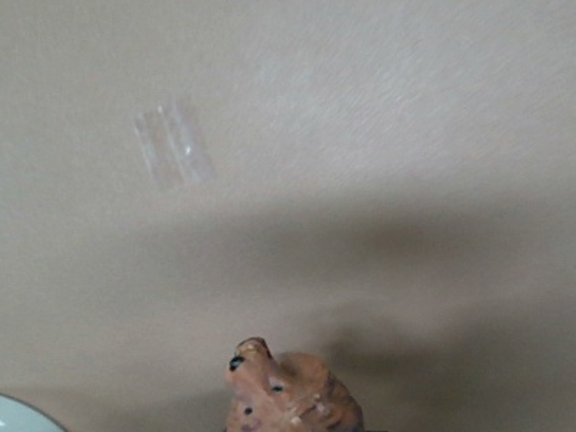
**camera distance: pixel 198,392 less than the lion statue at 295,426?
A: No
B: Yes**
A

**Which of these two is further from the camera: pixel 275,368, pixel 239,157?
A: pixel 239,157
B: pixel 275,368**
A

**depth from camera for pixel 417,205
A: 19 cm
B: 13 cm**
A

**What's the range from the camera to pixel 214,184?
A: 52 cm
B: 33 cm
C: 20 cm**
C

